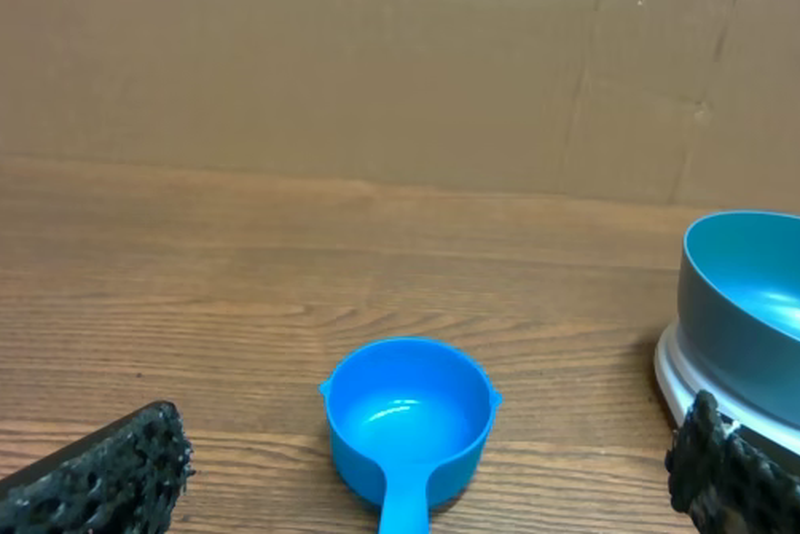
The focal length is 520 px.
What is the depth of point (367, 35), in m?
0.546
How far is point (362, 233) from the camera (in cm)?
50.9
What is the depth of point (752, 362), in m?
0.268
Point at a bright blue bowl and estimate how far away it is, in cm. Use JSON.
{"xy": [411, 397], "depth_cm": 31.3}
